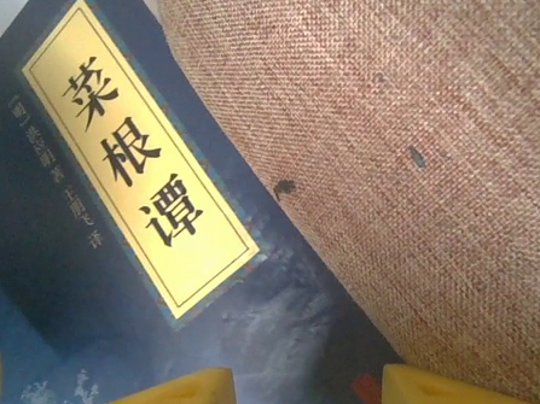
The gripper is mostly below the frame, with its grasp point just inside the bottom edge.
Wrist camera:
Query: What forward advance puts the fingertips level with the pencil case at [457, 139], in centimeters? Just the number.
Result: 0.7
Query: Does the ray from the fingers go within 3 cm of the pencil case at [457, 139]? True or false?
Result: false
